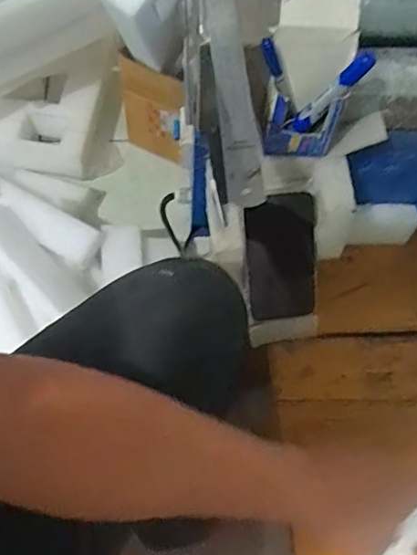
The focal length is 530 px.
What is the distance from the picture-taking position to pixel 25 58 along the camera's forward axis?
966 mm

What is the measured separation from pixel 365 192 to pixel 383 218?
48mm

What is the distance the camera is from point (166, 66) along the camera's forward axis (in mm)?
992

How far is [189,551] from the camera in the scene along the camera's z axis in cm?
76.7

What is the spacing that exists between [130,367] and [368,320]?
0.39 metres

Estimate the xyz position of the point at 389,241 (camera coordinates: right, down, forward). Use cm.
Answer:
(23.9, -4.8, 71.5)

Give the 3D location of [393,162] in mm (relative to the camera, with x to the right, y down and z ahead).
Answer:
(218, -136, 632)

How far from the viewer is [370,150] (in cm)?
55.8

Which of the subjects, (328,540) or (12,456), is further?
(328,540)

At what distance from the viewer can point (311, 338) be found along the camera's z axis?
66.1 centimetres

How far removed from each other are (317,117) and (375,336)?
0.30 meters

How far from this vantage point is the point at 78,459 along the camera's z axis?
31.1cm

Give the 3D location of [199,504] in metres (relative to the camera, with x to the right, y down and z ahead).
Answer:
(-0.006, 0.147, 0.351)

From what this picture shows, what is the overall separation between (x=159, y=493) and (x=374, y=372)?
38.4 centimetres

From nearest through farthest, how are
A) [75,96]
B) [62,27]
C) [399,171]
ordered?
1. [399,171]
2. [62,27]
3. [75,96]

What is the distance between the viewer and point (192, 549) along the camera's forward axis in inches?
30.28

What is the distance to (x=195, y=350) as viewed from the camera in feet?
1.34

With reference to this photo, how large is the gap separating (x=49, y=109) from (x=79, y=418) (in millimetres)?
970

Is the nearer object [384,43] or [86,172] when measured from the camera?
[384,43]

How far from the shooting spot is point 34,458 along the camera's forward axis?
30.2cm

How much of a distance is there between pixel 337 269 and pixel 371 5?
1.070 feet

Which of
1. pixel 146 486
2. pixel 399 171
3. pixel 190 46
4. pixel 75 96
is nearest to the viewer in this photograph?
pixel 146 486

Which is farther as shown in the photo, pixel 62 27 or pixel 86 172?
pixel 86 172
